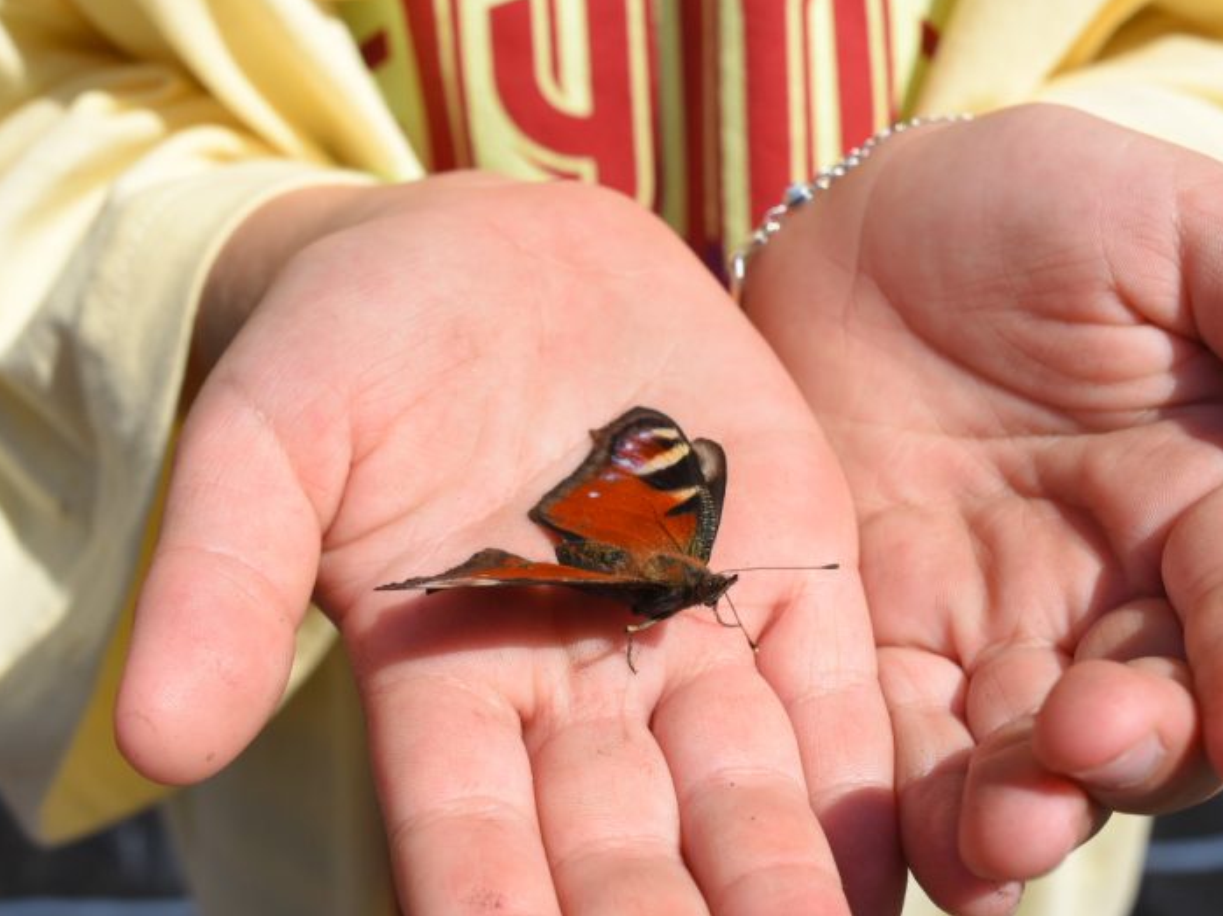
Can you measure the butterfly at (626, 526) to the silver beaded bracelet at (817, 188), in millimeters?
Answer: 65
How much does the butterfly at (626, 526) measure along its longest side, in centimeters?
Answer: 5.2
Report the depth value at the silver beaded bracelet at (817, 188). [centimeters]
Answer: 37.5
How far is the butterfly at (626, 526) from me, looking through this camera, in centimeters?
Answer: 35.1
